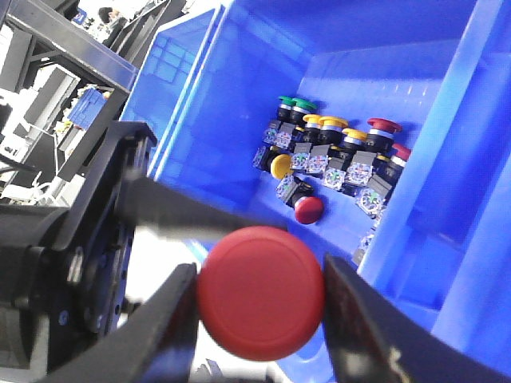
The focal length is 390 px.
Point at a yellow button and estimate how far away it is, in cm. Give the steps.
Location: (279, 167)
Endpoints: (280, 155), (281, 179)
Span in the image = √((281 - 280)² + (179 - 155)²) = 24 px
Actual span ≈ 3.2 cm
Depth = focal length × actual span / span in the image = 390 × 3.2 / 24 = 52.0 cm
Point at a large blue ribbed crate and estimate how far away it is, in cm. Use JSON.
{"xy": [425, 65], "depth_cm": 40.5}
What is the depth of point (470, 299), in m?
0.152
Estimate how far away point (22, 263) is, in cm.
13.5
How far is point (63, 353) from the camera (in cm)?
14.9
